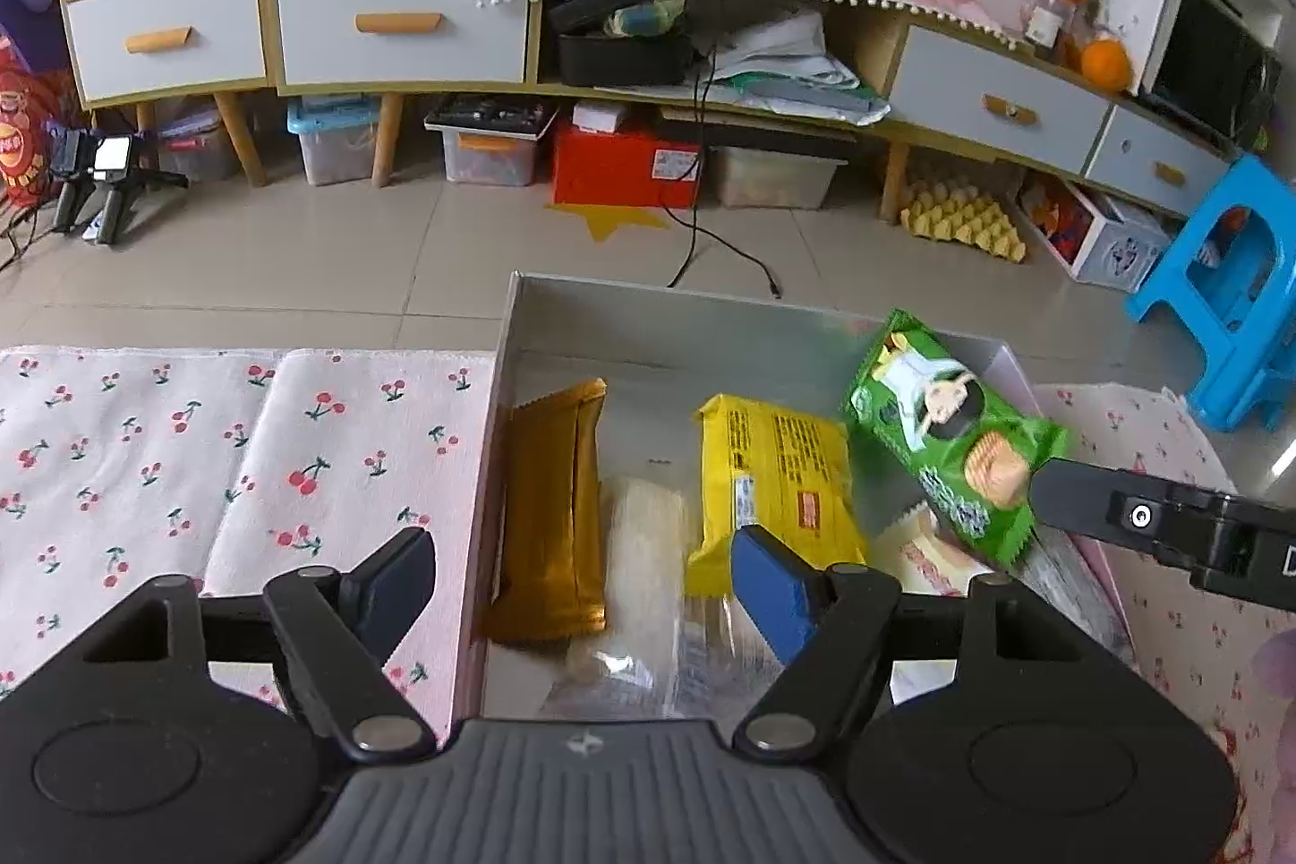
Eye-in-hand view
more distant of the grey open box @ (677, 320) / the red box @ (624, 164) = red box
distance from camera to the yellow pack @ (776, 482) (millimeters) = 215
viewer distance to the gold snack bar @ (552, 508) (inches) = 8.9
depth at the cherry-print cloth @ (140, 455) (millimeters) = 247
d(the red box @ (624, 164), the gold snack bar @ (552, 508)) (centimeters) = 84.1
